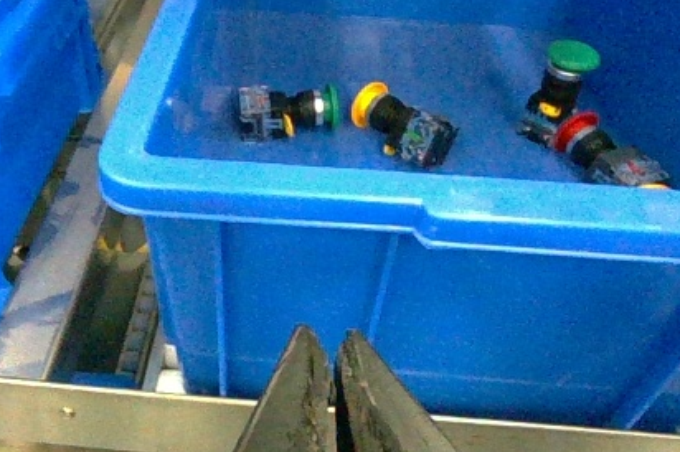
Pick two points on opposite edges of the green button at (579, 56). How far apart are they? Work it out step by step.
True size ≈ 4.1 cm
Edge pixels: (548, 56), (598, 56)
Size in pixels = 598 - 548 = 50 px
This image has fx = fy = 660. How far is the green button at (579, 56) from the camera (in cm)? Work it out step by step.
Distance = focal length * true size / size in pixels = 660 * 4.1 / 50 = 54.1 cm
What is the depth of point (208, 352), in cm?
32.9
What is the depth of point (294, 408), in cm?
7.7
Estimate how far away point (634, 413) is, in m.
0.32
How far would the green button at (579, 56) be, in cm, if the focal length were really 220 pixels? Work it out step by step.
Distance = focal length * true size / size in pixels = 220 * 4.1 / 50 = 18.0 cm
